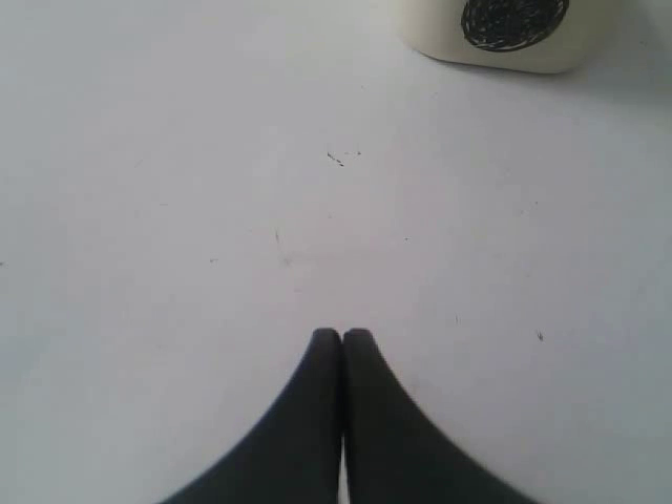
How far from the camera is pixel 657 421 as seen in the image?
239 mm

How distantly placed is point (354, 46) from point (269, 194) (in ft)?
0.54

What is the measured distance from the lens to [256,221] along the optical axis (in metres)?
0.28

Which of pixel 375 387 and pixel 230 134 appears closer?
pixel 375 387

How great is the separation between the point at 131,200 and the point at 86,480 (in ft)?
0.45

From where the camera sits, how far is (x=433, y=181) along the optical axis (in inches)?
12.45

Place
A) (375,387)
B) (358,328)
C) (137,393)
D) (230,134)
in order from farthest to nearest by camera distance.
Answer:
(230,134)
(358,328)
(137,393)
(375,387)

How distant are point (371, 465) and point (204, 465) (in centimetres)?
16.1

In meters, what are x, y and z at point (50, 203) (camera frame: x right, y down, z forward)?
(-0.146, -0.013, 0.269)

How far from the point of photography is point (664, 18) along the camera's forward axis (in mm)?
495

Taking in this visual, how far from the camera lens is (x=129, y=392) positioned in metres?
0.22

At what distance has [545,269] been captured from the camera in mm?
286

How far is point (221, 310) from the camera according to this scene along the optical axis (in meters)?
0.24

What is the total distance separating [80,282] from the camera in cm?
24.4

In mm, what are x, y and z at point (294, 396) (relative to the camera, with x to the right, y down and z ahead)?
(-7, 28, 87)

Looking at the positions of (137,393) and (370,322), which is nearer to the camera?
(137,393)

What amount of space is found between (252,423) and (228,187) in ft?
0.43

